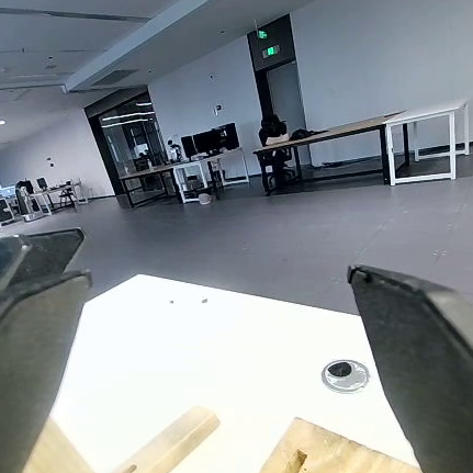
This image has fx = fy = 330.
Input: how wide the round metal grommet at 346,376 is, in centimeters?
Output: 4.8
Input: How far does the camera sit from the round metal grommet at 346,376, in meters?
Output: 0.354
